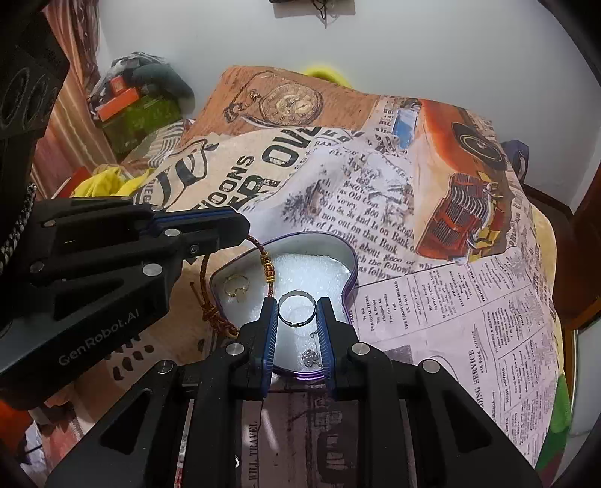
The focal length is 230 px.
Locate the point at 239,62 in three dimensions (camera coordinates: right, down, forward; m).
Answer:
(-0.319, -1.098, 1.019)

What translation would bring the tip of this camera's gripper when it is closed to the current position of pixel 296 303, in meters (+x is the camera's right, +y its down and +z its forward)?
(0.001, 0.000, 0.020)

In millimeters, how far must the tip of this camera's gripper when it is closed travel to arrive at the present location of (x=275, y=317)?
23

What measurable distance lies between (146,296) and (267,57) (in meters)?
1.417

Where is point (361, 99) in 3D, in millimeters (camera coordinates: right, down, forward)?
(190, -412, 526)

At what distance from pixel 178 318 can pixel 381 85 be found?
1314 millimetres

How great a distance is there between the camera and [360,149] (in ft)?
0.788

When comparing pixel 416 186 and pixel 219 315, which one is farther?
pixel 416 186

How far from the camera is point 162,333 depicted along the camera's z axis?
0.145 m

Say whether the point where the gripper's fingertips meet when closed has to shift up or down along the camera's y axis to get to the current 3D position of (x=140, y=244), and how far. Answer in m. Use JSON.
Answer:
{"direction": "up", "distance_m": 0.038}

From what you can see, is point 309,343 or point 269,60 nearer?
point 309,343

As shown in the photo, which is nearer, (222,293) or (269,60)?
(222,293)

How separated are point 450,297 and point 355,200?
0.121 metres

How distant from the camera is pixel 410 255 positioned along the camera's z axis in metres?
0.183

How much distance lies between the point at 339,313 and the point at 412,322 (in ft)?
0.185

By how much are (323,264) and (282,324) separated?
54 millimetres

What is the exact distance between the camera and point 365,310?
15.9 cm

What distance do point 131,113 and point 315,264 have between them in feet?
5.049

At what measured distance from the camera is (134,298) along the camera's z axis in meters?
0.056

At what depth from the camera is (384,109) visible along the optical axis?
0.490 meters

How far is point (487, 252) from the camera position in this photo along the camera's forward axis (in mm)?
170

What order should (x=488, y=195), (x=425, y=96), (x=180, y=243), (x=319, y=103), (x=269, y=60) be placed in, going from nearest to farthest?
(x=180, y=243)
(x=488, y=195)
(x=319, y=103)
(x=425, y=96)
(x=269, y=60)

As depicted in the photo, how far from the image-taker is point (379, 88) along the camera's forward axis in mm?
951

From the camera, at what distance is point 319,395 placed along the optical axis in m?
0.123

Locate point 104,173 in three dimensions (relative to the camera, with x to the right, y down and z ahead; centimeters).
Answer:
(-50.8, -20.1, 44.9)

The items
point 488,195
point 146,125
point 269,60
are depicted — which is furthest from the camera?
point 146,125

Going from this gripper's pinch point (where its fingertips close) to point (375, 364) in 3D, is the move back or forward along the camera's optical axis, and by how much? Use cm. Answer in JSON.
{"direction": "back", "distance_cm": 6.3}
